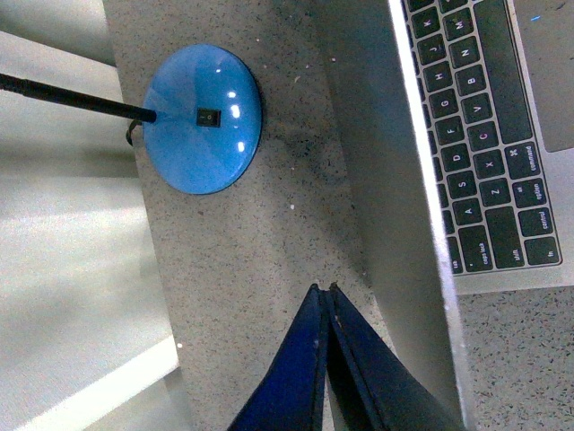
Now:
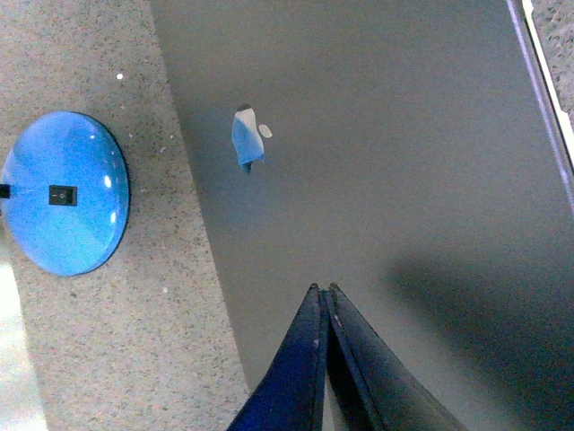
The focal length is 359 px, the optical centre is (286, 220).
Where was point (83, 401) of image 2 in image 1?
[206, 305]
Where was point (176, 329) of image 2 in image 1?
[301, 242]
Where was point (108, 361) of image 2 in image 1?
[231, 270]
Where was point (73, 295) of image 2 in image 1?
[200, 213]
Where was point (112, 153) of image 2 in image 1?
[247, 83]
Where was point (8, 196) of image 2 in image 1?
[153, 120]
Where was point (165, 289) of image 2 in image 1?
[292, 206]
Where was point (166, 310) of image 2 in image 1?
[292, 224]
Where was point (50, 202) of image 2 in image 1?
[197, 123]
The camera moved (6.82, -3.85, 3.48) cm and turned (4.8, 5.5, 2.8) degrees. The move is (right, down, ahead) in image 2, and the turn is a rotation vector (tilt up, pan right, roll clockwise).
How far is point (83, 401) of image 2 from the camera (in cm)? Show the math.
In image 1: (206, 305)
Lens distortion: small
Corrected for the turn = (206, 305) rotated by (-4.8, -5.5, -2.8) degrees = (172, 345)
Parallax in x = 172 − 83 = 89 px
Pixels from centre = 172 − 286 = -114 px
Depth = (focal length × move right − pixels from centre × move ahead) / parallax = (359 × 6.82 − (-114) × 3.48) / 89 = (2448.38 − (-396.72)) / 89 = 2845.1 / 89 = 32.0 cm
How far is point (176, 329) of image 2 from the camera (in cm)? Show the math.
In image 1: (301, 242)
Lens distortion: small
Corrected for the turn = (301, 242) rotated by (-4.8, -5.5, -2.8) degrees = (268, 273)
Parallax in x = 268 − 176 = 92 px
Pixels from centre = 268 − 286 = -18 px
Depth = (focal length × move right − pixels from centre × move ahead) / parallax = (359 × 6.82 − (-18) × 3.48) / 92 = (2448.38 − (-62.64)) / 92 = 2511.02 / 92 = 27.3 cm
